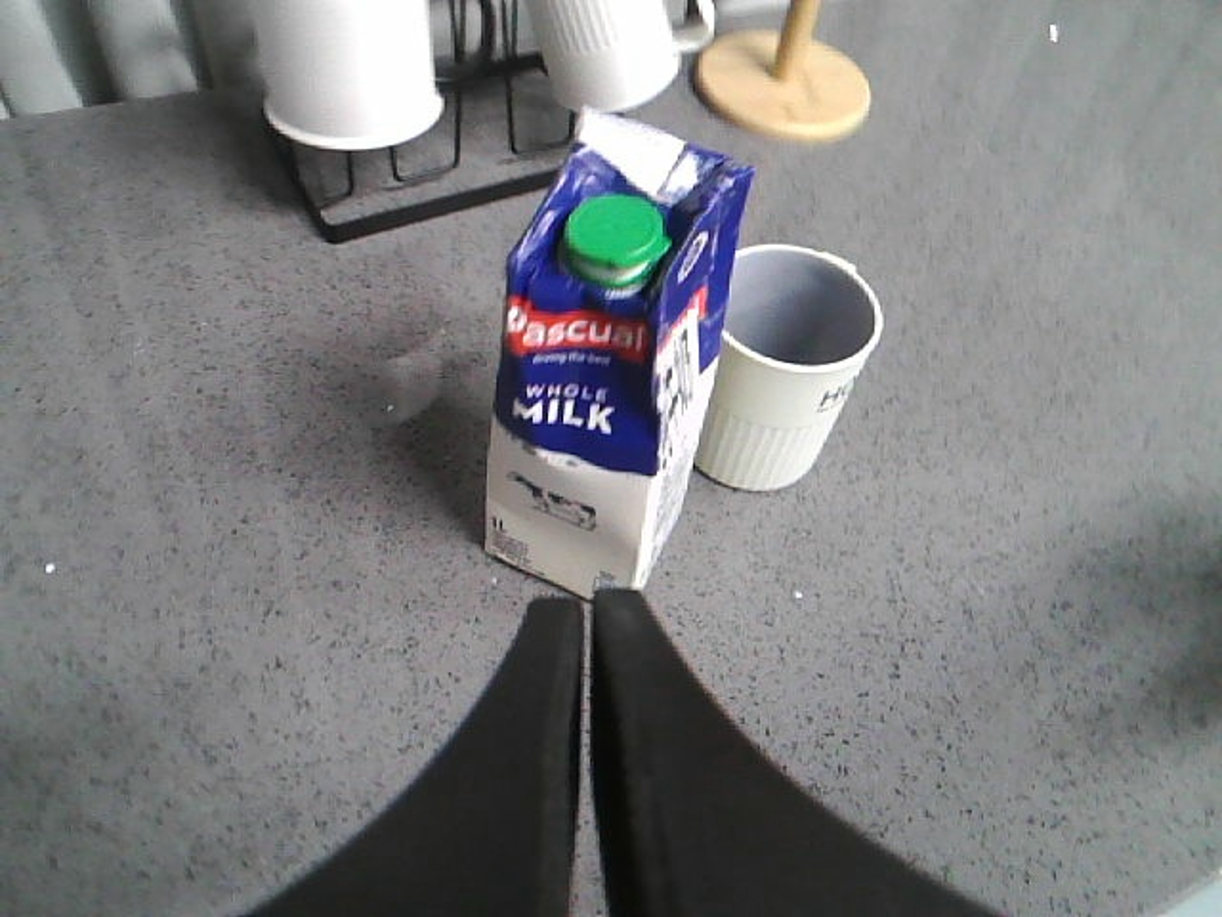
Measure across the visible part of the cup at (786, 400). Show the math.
Real span ≈ 11.5 cm
Edge pixels: (769, 490), (816, 252)
Span in pixels = √((816 − 769)² + (490 − 252)²) = 243 px
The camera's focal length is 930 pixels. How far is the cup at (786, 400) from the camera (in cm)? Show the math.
Distance from the camera = focal length × real span ÷ span in pixels = 930 × 11.5 ÷ 243 = 44.0 cm
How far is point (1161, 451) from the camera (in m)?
0.491
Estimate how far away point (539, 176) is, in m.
0.609
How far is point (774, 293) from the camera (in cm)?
45.7
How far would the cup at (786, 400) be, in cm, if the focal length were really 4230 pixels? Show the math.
Distance from the camera = focal length × real span ÷ span in pixels = 4230 × 11.5 ÷ 243 = 200.2 cm
